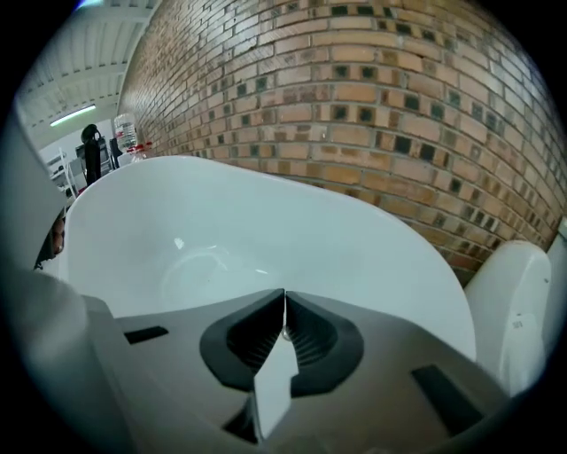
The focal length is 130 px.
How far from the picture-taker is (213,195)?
60.2 centimetres

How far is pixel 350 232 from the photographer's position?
0.362 m

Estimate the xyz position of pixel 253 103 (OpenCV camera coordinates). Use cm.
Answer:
(-10.6, -42.7, 37.0)

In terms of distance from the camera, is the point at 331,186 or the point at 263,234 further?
the point at 263,234

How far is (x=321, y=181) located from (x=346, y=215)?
0.478 ft

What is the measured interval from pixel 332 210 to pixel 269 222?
240mm

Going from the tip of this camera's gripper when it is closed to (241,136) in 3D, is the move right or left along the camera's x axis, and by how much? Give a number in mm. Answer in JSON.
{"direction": "left", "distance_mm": 163}

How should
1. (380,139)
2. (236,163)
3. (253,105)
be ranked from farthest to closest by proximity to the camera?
(236,163), (253,105), (380,139)

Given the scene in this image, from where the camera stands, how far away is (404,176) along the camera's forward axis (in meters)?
0.290

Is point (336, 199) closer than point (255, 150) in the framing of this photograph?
Yes

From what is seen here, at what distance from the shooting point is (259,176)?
1.573 ft

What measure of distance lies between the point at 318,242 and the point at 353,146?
0.313m

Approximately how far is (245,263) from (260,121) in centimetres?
58.9

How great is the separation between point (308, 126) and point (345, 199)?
0.813ft

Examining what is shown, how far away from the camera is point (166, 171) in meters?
0.587

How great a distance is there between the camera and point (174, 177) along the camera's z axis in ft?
1.986

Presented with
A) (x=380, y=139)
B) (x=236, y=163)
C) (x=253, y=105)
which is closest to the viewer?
(x=380, y=139)

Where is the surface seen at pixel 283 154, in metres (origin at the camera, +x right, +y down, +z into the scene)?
(0.000, -0.242, 0.434)

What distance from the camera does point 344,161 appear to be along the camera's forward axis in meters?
0.357

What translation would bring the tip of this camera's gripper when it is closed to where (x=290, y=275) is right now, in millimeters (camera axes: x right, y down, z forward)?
(33, 159, 427)

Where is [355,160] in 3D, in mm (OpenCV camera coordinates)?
(207, -186, 338)

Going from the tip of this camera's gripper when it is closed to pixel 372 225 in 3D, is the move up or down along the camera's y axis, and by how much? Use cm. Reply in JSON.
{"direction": "up", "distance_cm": 4.9}

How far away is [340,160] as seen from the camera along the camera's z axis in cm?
36.1

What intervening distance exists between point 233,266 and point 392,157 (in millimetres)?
729

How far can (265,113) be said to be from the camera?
0.378m

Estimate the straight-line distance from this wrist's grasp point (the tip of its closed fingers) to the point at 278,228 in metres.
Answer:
0.394

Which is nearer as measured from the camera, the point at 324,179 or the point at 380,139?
the point at 380,139
